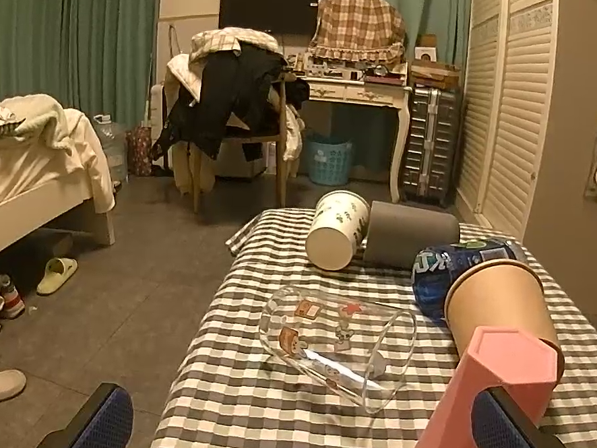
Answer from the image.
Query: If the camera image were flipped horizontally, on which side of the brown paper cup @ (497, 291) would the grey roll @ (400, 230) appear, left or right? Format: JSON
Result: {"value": "right"}
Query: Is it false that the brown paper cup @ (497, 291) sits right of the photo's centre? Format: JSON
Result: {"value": "no"}
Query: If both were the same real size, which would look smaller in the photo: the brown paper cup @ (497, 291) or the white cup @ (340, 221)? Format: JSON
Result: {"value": "the white cup"}
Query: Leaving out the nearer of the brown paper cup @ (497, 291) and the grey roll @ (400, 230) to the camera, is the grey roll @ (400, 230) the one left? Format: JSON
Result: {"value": "yes"}
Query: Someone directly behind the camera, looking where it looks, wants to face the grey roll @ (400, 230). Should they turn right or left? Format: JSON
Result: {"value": "right"}
